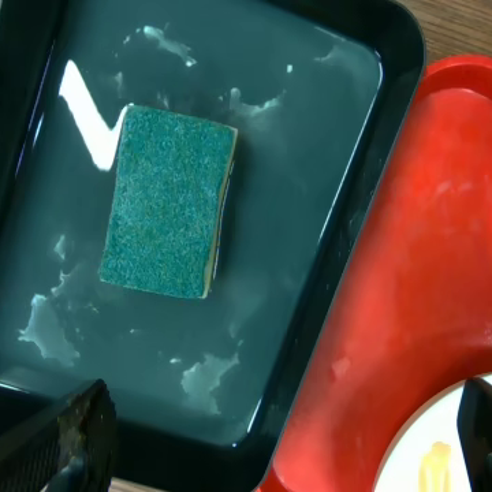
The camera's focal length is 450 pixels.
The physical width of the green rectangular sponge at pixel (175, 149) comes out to 0.053 m.
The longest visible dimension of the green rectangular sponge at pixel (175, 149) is 0.089 m.
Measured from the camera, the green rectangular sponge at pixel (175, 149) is 0.215 m away.
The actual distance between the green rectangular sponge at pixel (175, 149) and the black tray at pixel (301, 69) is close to 0.084 m.
